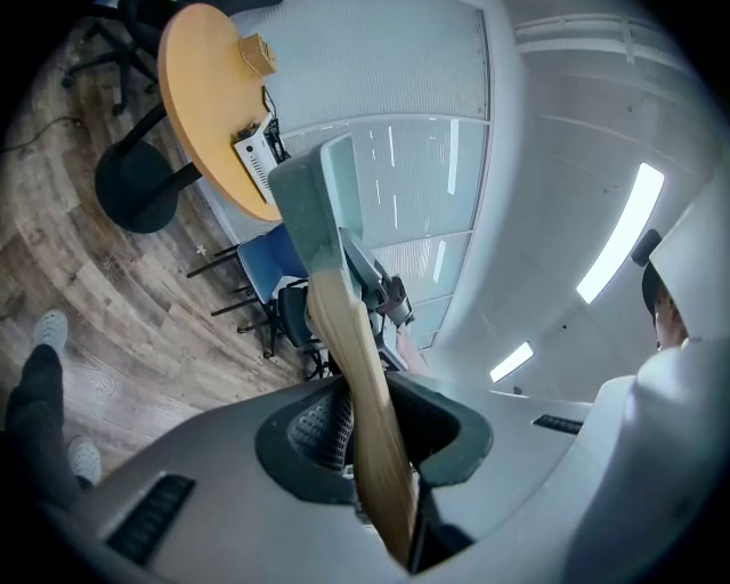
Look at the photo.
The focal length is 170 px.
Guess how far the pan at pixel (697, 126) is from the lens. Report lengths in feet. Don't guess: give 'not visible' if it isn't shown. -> not visible
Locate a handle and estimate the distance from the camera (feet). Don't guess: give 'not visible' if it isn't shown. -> (356, 364), 0.3 ft
